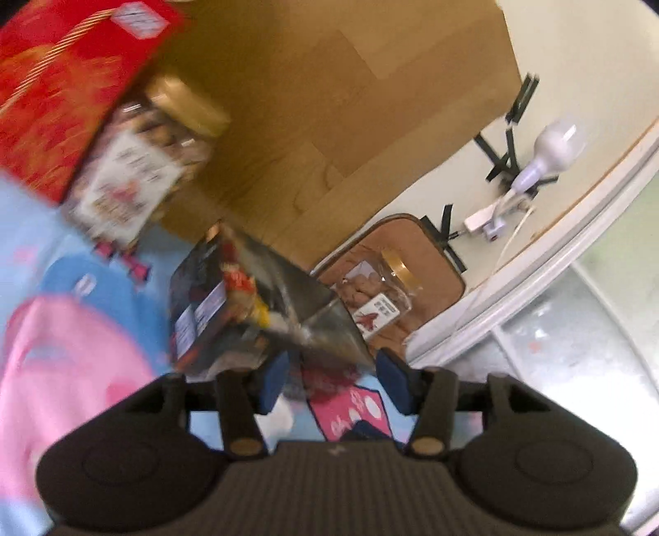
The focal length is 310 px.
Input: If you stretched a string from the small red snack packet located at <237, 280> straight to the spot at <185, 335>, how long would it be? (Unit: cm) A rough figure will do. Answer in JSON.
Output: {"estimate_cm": 6}
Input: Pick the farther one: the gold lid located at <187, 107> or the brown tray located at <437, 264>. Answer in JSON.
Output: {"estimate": "brown tray"}
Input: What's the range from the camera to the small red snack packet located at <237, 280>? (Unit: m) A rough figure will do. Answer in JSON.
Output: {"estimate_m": 0.21}
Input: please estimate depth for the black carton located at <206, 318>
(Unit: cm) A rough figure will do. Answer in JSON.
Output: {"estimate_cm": 20}
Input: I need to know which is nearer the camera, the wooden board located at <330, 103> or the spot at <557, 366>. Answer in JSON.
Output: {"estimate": "wooden board located at <330, 103>"}
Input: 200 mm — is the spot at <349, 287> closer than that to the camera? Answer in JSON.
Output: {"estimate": false}
